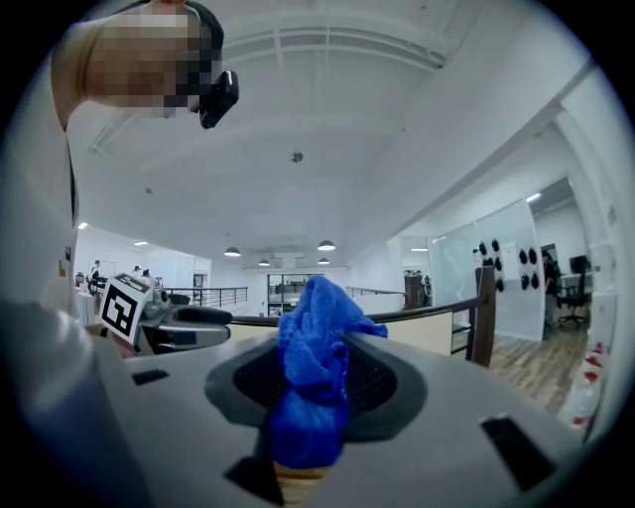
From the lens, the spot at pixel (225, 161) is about 7 ft away.
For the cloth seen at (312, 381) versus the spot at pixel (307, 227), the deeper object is the spot at pixel (307, 227).
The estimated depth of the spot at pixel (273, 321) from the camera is 3 ft.
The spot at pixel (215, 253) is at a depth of 18 ft.
